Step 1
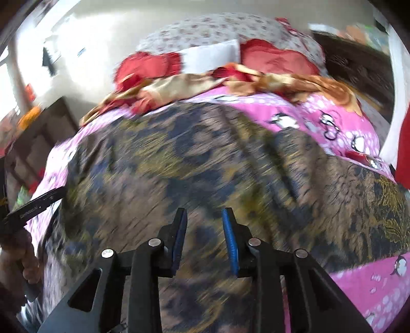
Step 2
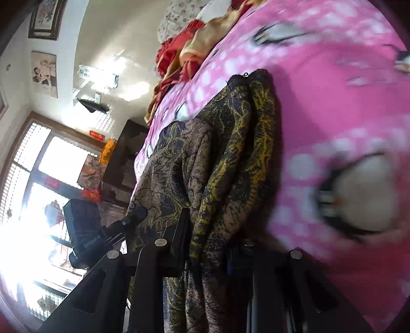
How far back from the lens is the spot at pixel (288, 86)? 8.0 cm
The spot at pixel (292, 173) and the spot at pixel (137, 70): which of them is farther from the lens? the spot at pixel (137, 70)
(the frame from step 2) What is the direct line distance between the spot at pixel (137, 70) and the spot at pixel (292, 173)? 150.0 cm
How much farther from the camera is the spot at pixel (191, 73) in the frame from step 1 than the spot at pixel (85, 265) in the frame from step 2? 43.3 cm
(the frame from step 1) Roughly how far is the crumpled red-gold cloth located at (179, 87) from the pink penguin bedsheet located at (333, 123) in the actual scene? 37.4 cm
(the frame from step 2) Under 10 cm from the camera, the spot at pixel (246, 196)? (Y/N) Y
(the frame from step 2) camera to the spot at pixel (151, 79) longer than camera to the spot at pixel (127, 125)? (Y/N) N
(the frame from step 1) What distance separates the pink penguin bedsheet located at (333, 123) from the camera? 26.7 cm
